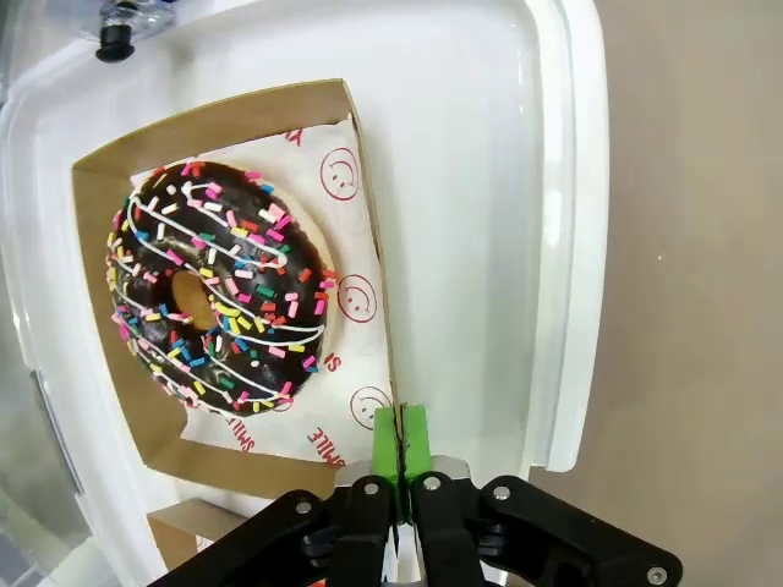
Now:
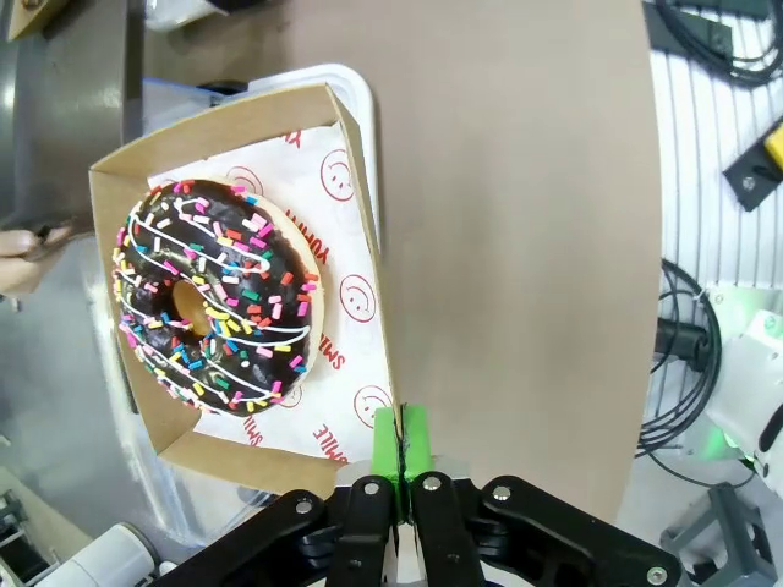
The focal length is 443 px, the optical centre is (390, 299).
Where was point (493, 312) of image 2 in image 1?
[733, 518]
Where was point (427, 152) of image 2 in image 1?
[703, 198]
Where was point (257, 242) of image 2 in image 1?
moved
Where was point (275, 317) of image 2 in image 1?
moved
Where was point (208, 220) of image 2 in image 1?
moved
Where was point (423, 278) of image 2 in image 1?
[636, 477]
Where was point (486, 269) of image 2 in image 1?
[750, 456]
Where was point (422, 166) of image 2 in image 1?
[688, 234]
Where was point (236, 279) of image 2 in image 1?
moved
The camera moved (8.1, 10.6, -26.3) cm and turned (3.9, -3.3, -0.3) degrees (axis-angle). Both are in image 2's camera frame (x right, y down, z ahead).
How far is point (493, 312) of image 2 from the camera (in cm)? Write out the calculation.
Match in image 1: (733, 518)
Lens distortion: too large to triangulate
Estimated depth ≈ 39.5 cm
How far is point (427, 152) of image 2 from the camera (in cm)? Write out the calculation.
Match in image 1: (703, 198)
Lens distortion: too large to triangulate
Estimated depth ≈ 38.1 cm
